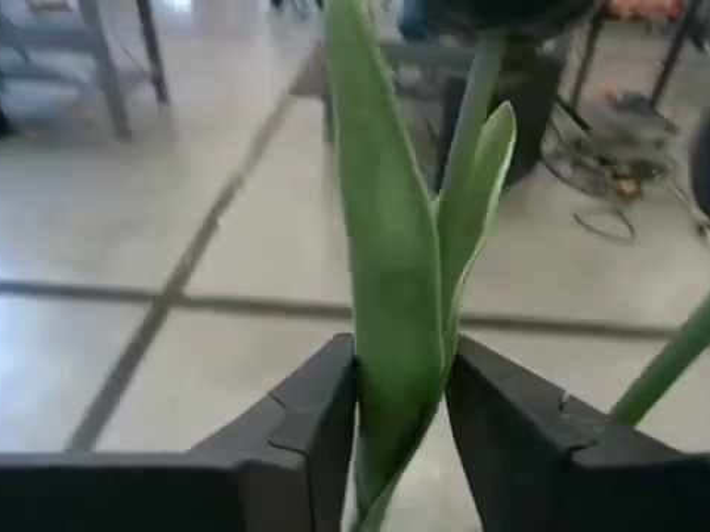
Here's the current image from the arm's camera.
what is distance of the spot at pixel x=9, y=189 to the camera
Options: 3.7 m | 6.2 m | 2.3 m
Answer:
2.3 m
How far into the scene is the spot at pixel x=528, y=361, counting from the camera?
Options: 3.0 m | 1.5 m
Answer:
1.5 m
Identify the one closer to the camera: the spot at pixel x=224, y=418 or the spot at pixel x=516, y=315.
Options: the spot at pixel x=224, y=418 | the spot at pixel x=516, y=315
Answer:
the spot at pixel x=224, y=418
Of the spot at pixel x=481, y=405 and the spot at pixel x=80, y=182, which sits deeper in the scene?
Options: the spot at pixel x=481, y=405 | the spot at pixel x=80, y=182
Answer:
the spot at pixel x=80, y=182
